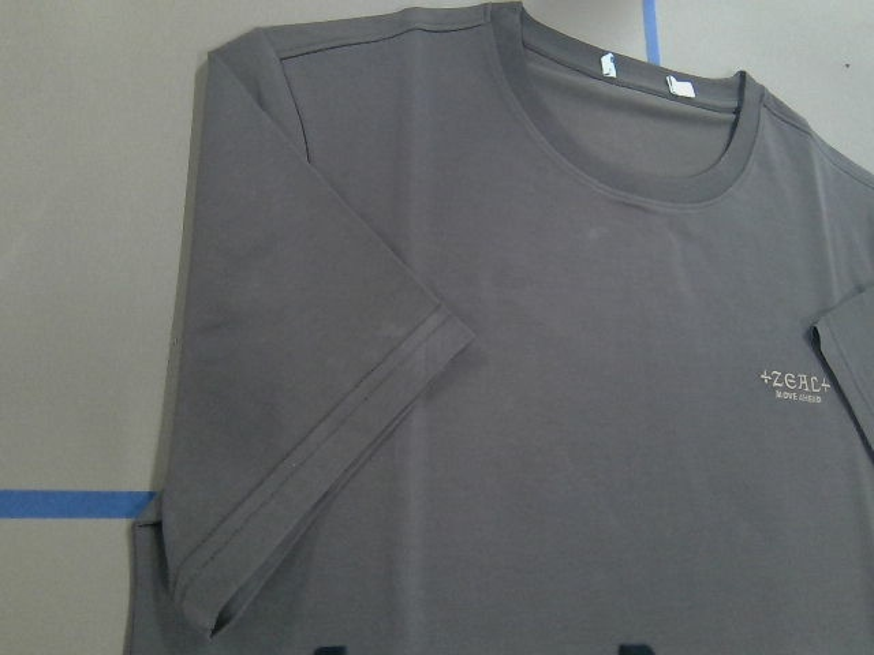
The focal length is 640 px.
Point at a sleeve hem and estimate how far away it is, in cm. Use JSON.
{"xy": [250, 542], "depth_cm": 25.1}
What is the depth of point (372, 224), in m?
0.31
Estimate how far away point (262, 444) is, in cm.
26.6
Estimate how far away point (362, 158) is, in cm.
31.7
